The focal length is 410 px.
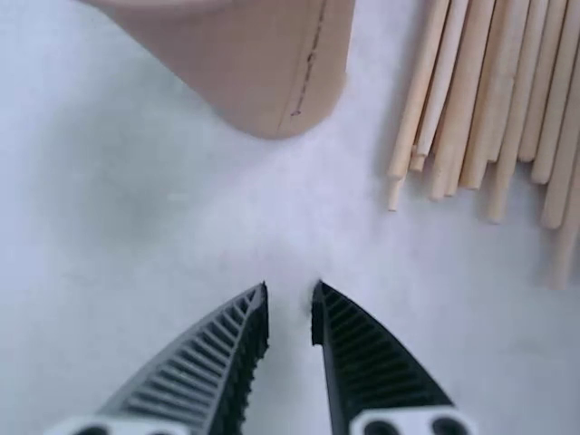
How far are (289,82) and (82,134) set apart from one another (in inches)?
4.22

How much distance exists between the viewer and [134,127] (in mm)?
170

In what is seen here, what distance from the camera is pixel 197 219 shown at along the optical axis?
159 millimetres

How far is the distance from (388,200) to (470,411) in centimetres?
7.3

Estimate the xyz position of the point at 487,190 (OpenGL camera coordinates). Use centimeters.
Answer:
(6.8, 0.9, -14.2)

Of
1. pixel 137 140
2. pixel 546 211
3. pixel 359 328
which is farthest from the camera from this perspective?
pixel 137 140

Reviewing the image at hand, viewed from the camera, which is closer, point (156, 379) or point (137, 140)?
point (156, 379)

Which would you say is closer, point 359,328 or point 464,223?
point 359,328

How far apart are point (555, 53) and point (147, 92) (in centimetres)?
15.4

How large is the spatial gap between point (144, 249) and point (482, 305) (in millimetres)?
125

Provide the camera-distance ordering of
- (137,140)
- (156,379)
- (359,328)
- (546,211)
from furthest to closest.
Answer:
(137,140) > (546,211) > (359,328) > (156,379)

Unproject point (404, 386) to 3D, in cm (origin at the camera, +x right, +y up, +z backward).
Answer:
(2.5, -3.7, -8.9)

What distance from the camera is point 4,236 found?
0.565 feet

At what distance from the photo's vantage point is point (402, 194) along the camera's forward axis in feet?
0.48

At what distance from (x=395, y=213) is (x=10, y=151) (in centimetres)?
16.5

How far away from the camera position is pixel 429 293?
5.52 inches

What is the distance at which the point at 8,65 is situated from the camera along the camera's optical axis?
0.614 ft

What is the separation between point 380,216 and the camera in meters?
0.15

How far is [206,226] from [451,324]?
9.5cm

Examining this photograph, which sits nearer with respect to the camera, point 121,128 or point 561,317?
point 561,317

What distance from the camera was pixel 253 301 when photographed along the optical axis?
0.400ft

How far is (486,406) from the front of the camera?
13.2cm

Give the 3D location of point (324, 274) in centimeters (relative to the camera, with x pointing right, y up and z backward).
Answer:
(1.2, -2.0, -14.7)
